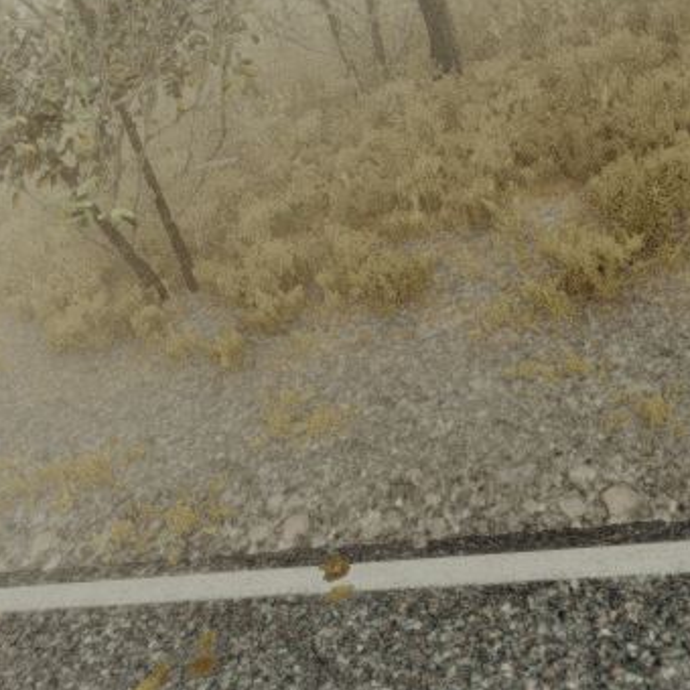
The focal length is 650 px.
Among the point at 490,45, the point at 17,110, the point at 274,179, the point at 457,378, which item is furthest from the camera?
the point at 490,45

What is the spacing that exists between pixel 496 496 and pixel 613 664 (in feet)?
3.72

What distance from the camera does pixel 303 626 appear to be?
3816 mm

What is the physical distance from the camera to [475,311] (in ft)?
17.4

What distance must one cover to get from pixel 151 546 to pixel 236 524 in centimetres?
61

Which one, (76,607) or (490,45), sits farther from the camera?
(490,45)

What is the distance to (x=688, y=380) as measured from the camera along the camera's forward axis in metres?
4.20

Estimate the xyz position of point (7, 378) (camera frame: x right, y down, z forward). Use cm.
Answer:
(-345, 28, 694)

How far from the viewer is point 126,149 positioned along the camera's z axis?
1047 centimetres

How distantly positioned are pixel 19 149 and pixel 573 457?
14.9 feet

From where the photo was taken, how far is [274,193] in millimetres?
8388

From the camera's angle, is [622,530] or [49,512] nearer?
[622,530]

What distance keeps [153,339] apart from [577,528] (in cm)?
433

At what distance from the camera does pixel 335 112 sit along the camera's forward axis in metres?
9.16

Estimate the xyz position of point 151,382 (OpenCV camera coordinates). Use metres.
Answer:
(-1.74, 0.29, 6.09)

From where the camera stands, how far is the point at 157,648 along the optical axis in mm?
4027

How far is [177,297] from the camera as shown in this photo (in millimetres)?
7025

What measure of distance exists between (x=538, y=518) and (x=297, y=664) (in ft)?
4.98

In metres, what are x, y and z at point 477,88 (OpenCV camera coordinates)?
(1.79, -3.48, 8.25)

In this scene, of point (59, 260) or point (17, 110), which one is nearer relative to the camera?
point (17, 110)

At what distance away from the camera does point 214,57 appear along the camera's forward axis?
17.9ft

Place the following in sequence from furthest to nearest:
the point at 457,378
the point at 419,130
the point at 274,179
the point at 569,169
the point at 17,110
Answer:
1. the point at 274,179
2. the point at 419,130
3. the point at 569,169
4. the point at 17,110
5. the point at 457,378

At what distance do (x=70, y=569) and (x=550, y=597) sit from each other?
3207mm
